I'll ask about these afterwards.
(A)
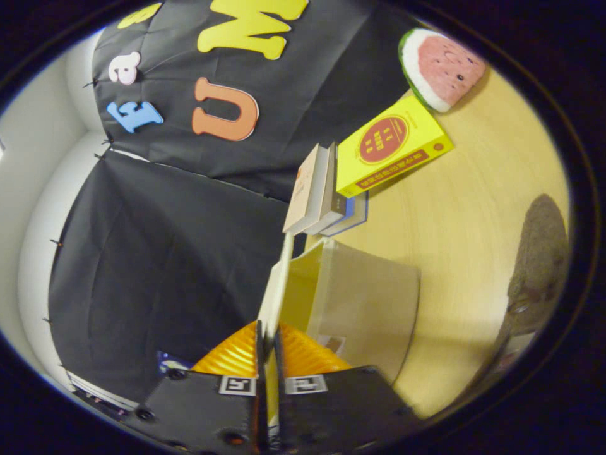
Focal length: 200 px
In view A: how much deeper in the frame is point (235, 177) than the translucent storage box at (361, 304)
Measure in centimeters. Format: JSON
{"result_cm": 85}
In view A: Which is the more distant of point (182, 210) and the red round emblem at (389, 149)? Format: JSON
{"result": "point (182, 210)"}
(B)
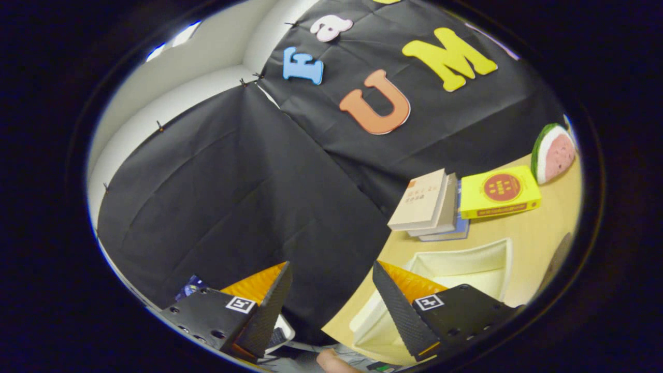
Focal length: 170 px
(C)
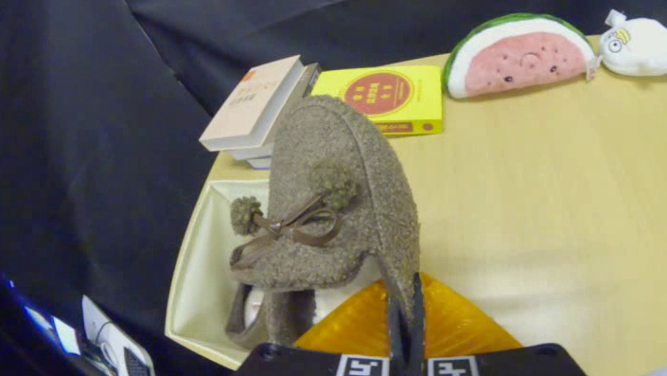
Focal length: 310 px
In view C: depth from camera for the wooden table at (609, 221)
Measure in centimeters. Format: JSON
{"result_cm": 27}
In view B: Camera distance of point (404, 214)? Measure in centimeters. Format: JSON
{"result_cm": 52}
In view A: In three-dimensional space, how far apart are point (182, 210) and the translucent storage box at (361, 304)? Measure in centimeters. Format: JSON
{"result_cm": 109}
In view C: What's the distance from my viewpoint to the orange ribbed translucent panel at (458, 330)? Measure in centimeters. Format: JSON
{"result_cm": 9}
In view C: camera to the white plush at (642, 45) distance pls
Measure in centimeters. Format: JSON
{"result_cm": 27}
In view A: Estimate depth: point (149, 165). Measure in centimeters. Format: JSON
{"result_cm": 98}
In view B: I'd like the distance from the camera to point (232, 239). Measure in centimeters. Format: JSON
{"result_cm": 71}
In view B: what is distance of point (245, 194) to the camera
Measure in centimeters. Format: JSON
{"result_cm": 81}
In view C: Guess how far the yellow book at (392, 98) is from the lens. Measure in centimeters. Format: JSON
{"result_cm": 53}
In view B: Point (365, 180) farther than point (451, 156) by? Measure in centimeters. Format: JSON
{"result_cm": 38}
